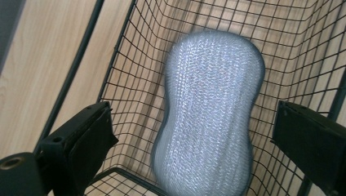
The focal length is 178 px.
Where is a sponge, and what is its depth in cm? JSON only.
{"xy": [210, 118], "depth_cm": 17.0}
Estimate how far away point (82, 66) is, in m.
0.246
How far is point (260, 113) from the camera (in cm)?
18.1
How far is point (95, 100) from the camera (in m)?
0.238
